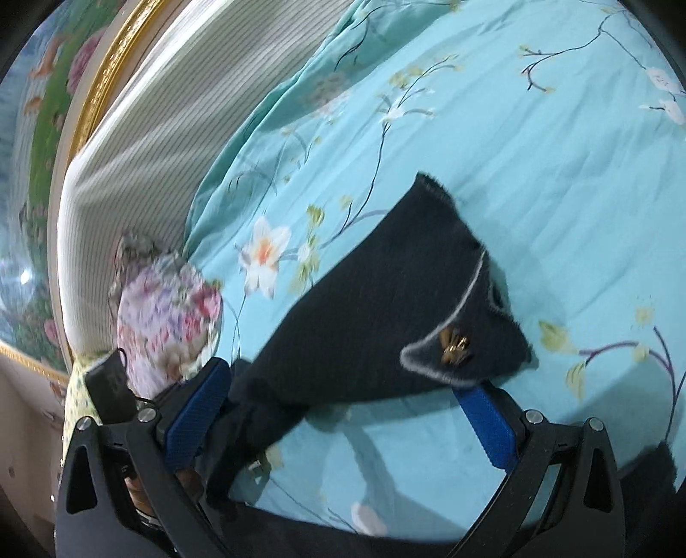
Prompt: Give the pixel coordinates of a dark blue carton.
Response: not found

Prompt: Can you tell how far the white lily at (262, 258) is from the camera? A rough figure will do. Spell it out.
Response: thirty-one centimetres

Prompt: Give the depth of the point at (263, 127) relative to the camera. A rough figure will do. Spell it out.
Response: thirty-one centimetres

